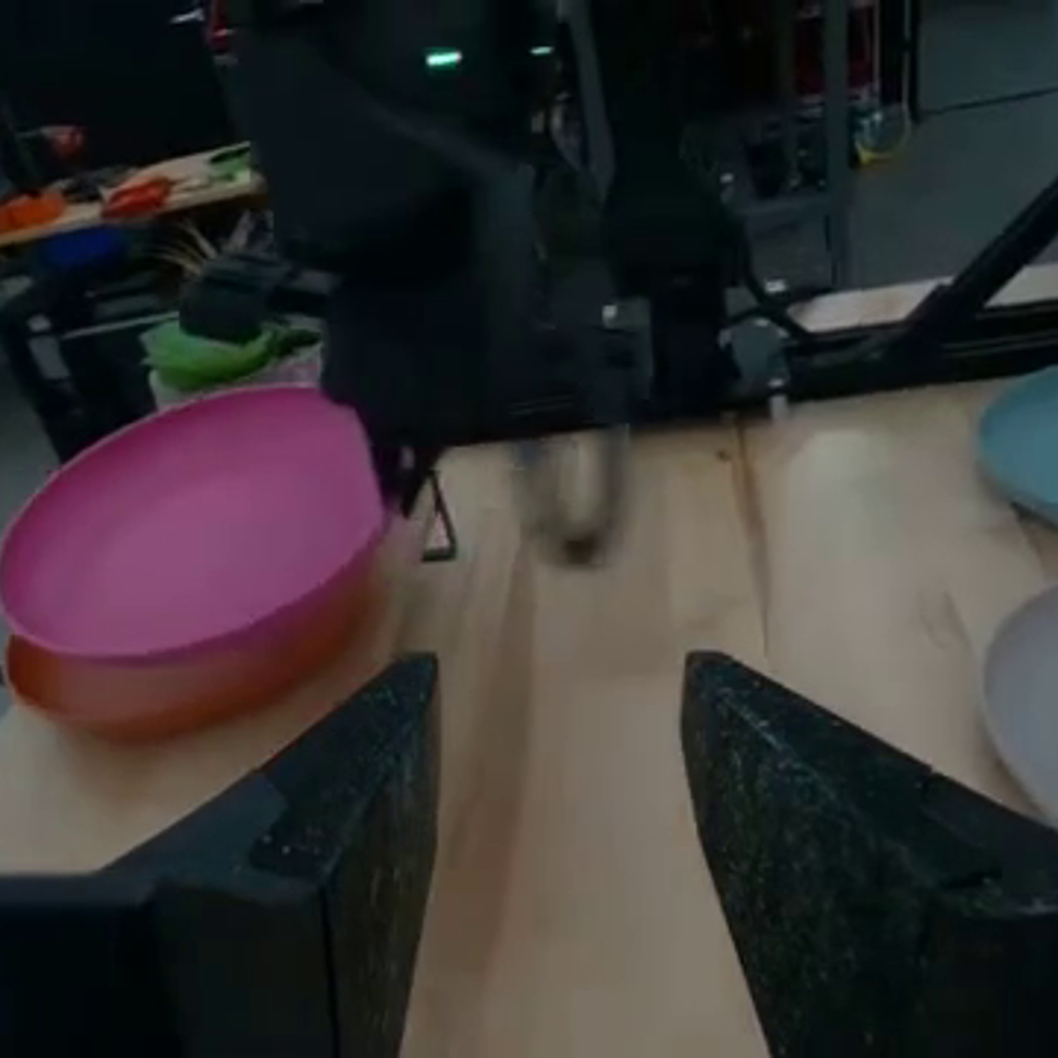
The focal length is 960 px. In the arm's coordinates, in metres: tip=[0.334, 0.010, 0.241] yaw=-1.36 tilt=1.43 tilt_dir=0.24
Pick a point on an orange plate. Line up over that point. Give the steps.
Orange plate: pixel (136, 703)
Spot straight below the gripper: below the image
Offset right in the image ≈ -0.205 m
Offset up in the image ≈ 0.254 m
Image right, in the arm's axes = (cos(yaw), sin(yaw)) = (cos(-1.36), sin(-1.36)) = (0.209, -0.978)
Image up, in the arm's axes = (-sin(yaw), cos(yaw)) = (0.978, 0.209)
Move = offset right × image right + offset up × image up = -0.205 × (0.209, -0.978) + 0.254 × (0.978, 0.209) = (0.206, 0.254) m
Goal = tip + move = (0.334, 0.010) + (0.206, 0.254) = (0.540, 0.264) m
Distance to move = √(0.206² + 0.254²) = 0.327 m
Lined up already (within 0.02 m)? 0.327 ≥ 0.02, so no
